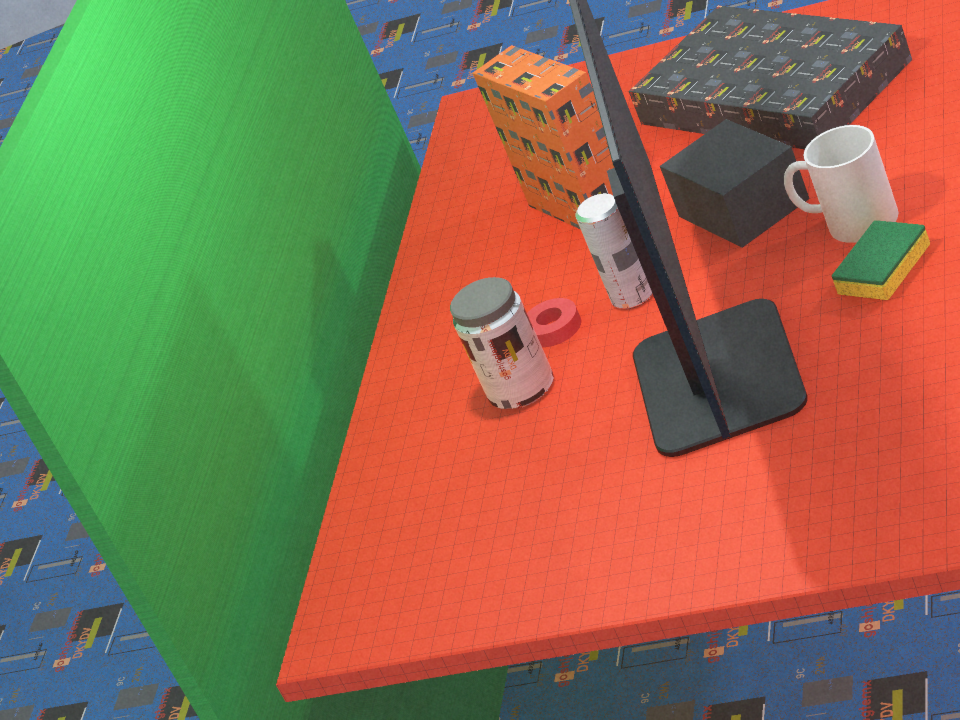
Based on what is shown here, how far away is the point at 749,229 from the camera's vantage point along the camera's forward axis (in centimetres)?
290.4

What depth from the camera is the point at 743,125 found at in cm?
307.2

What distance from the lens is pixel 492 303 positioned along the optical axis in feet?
9.027

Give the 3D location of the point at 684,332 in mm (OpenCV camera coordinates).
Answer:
(193, -26, 2359)

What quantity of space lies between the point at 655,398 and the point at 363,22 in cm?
268.9

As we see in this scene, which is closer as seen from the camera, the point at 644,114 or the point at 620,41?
the point at 644,114

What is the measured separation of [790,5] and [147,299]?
7.524 feet

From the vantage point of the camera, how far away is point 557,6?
16.419 feet

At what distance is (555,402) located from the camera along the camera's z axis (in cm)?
280.2

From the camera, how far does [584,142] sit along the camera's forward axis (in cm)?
297.0

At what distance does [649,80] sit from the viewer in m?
3.184

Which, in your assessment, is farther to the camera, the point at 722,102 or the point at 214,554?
the point at 722,102

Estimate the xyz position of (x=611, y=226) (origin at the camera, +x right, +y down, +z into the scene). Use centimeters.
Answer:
(14.9, -15.1, 282.5)

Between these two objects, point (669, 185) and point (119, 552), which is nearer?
point (119, 552)

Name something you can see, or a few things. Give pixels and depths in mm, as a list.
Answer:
- jar [501, 343]: 2760 mm
- can [613, 252]: 2842 mm

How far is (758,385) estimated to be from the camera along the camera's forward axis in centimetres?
267.5

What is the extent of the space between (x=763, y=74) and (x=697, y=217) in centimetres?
24.5

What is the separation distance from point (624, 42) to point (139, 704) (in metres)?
1.733
